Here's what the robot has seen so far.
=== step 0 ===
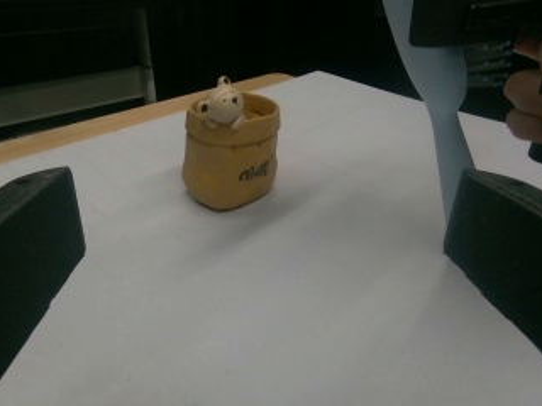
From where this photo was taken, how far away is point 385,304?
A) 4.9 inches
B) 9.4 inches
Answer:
B
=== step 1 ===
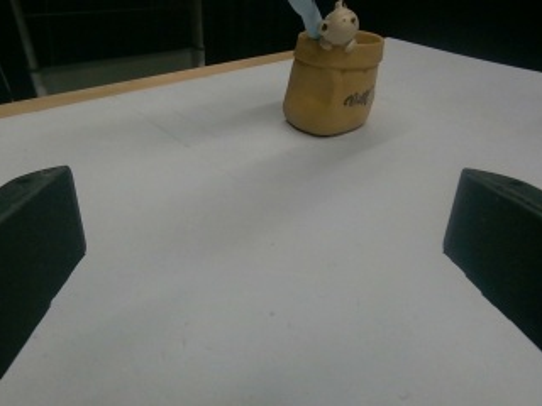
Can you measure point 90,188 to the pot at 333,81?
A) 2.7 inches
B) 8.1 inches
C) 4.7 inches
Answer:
B
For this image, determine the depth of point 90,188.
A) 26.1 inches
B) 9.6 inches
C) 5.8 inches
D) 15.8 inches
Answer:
B
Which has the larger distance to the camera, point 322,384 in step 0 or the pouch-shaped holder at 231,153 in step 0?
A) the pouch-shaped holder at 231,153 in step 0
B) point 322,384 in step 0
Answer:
A
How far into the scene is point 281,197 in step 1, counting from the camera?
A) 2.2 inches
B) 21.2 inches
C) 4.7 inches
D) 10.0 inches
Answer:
D
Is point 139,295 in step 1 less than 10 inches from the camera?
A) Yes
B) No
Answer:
A
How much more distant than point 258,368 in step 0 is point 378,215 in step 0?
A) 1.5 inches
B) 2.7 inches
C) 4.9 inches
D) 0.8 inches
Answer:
C
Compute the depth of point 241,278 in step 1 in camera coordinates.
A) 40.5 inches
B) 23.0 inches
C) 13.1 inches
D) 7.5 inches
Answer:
D
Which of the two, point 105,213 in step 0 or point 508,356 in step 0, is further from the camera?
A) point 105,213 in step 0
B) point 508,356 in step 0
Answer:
A
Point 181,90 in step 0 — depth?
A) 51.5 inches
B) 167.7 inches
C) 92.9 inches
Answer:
C
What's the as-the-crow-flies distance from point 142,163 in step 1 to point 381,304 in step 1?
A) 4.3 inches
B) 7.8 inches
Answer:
B
